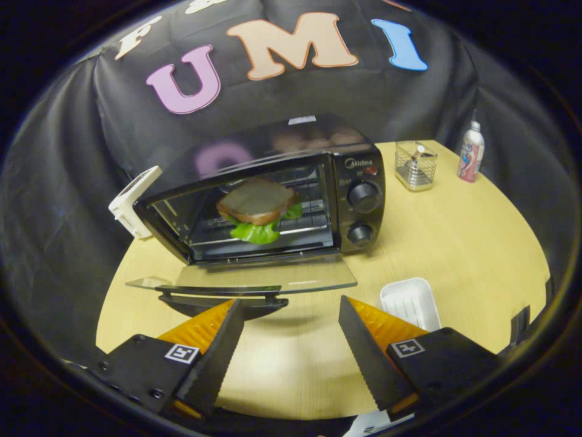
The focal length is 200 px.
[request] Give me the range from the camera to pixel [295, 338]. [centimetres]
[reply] Roughly 22.1 centimetres.
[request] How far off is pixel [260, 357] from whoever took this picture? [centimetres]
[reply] Maybe 20.3 centimetres.
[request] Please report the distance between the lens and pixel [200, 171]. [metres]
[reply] 0.220 metres from the camera.
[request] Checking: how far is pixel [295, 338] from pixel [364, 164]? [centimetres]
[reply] Around 25.8 centimetres.
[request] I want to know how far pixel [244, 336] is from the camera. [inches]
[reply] Approximately 9.1 inches.
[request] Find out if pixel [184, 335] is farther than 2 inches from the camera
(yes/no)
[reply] yes
